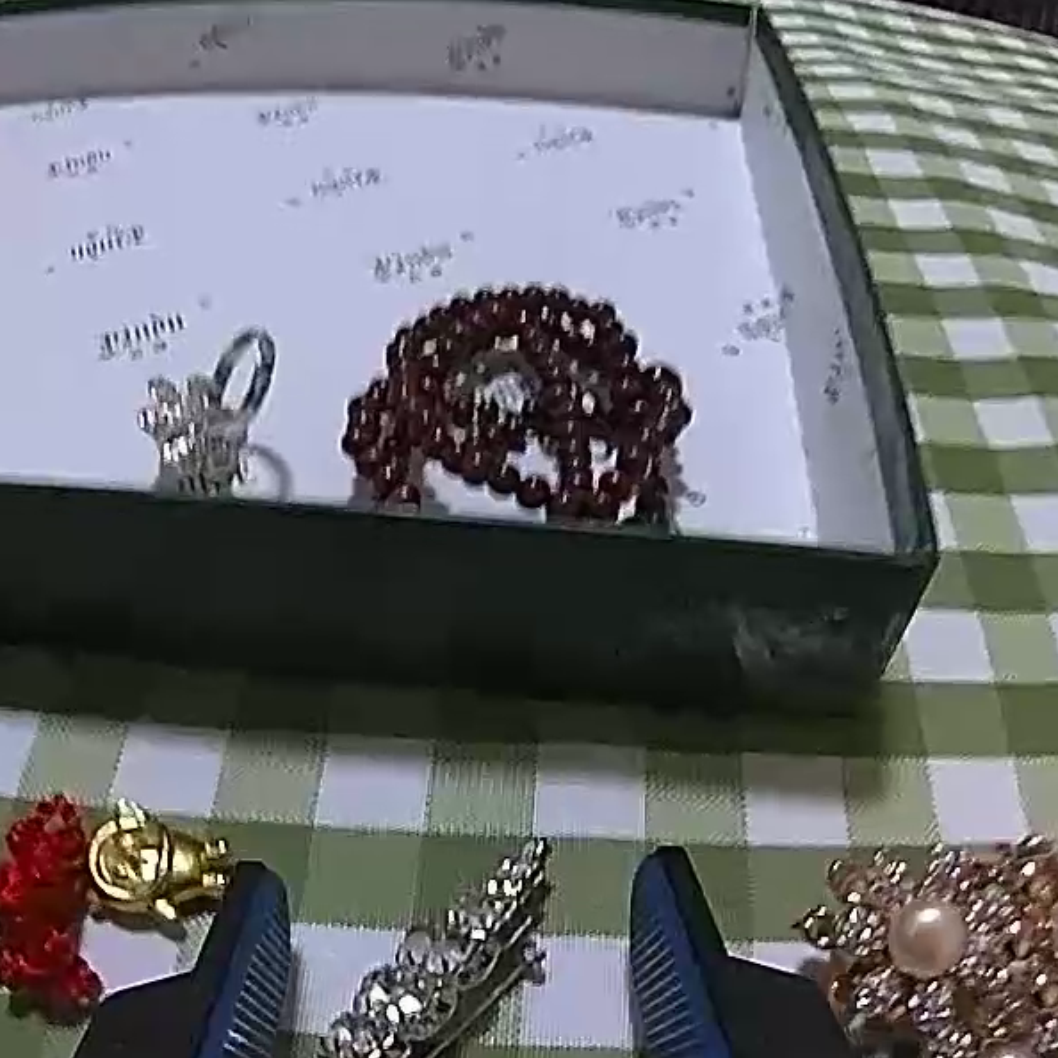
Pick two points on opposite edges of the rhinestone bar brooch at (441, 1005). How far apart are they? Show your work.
Actual span ≈ 1.3 cm
Edges: (393, 955), (468, 1034)
Apparent span = √((468 - 393)² + (1034 - 955)²) = 109 px
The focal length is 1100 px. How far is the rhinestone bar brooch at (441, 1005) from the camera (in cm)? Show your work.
Depth = focal length × actual span / apparent span = 1100 × 1.3 / 109 = 13.1 cm
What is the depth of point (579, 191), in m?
0.246
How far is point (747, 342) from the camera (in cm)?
20.8
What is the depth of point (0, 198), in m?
0.251
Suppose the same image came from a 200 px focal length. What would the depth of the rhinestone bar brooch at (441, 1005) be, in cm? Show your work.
Depth = focal length × actual span / apparent span = 200 × 1.3 / 109 = 2.4 cm
